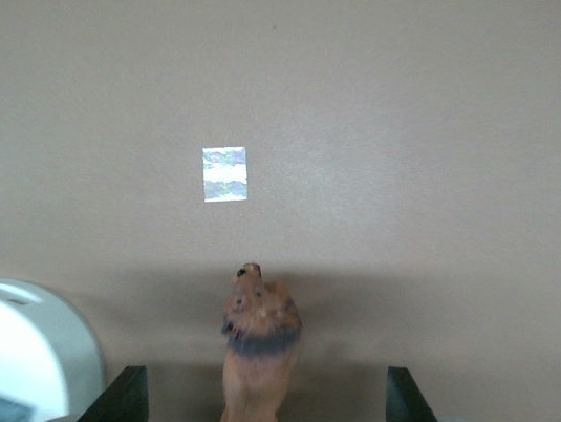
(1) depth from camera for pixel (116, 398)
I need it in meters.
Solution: 0.126 m
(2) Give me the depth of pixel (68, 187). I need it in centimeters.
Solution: 22.9 cm
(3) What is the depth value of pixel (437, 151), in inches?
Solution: 8.8 in
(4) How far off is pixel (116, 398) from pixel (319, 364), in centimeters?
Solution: 12.3 cm
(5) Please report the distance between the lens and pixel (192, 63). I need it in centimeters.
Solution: 22.9 cm
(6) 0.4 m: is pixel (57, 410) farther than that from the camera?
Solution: No
